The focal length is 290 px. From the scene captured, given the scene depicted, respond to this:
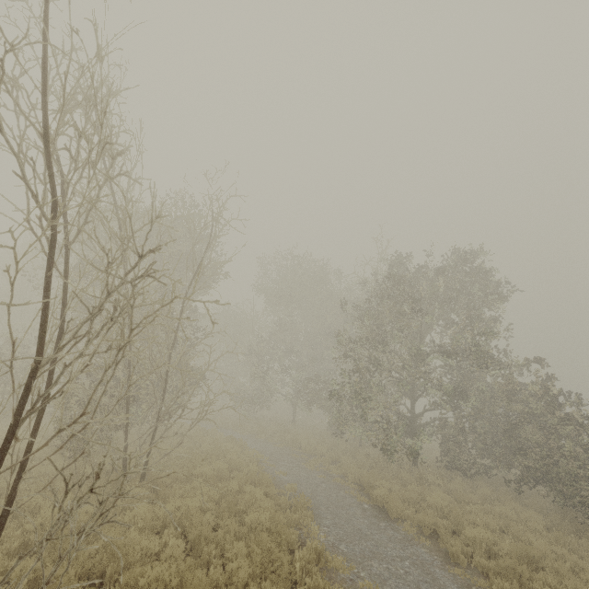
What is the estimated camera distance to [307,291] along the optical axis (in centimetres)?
2614

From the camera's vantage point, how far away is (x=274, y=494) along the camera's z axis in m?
10.7

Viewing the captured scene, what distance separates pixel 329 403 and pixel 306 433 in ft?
9.14

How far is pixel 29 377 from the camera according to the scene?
348 centimetres

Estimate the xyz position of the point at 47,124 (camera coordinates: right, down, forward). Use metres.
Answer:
(-2.96, -2.03, 3.53)

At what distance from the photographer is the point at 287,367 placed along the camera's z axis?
24391 mm

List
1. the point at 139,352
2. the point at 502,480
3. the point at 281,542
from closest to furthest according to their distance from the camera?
the point at 139,352, the point at 281,542, the point at 502,480

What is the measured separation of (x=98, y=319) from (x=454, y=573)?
16.1 metres

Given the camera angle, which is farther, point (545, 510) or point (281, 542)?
point (545, 510)

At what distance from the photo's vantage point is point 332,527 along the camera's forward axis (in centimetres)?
877

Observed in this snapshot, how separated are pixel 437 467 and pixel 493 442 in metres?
3.16

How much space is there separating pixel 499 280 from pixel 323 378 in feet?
46.4

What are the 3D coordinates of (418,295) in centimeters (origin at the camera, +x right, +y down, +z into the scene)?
(703, 8, 1672)

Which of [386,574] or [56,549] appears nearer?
[56,549]

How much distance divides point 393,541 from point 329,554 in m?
2.47

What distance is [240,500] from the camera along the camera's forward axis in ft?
28.5

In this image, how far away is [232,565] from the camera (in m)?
5.65

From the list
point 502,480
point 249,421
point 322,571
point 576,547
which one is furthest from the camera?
point 249,421

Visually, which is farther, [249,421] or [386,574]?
[249,421]

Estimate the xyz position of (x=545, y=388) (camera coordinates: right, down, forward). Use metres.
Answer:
(10.88, 4.09, 12.77)

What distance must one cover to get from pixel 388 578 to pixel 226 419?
18.9 meters

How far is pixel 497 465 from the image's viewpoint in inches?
547

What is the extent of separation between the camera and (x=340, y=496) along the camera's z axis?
11445 mm
